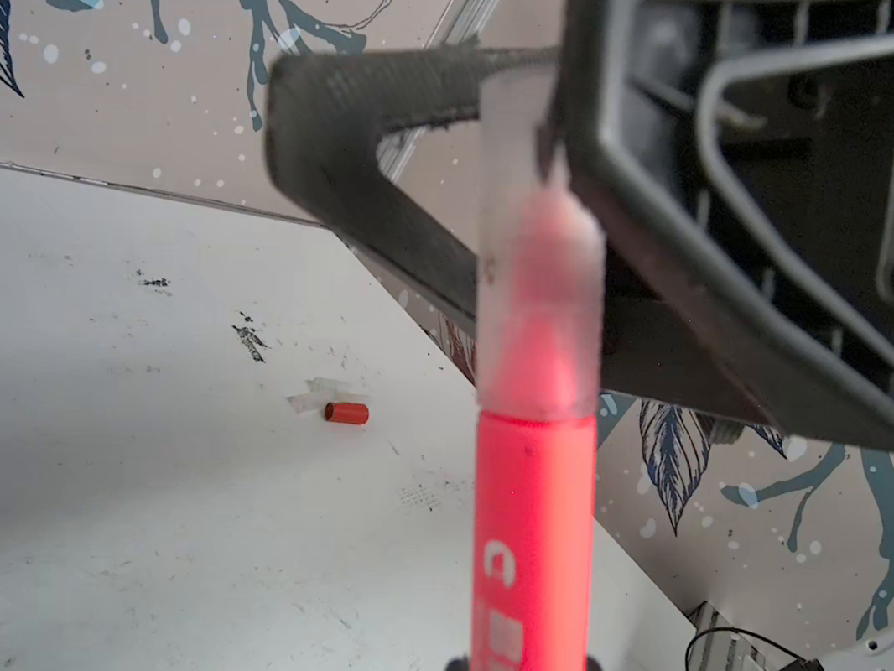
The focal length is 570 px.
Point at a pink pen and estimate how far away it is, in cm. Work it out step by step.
Pixel: (548, 551)
Edges: (476, 471), (594, 473)
Span in pixels = √((594 - 476)² + (473 - 471)²) = 118 px
Physical span ≈ 1.3 cm
Distance = focal length × physical span / span in pixels = 570 × 1.3 / 118 = 6.3 cm
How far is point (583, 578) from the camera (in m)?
0.065
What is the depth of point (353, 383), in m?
0.583
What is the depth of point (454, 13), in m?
0.787
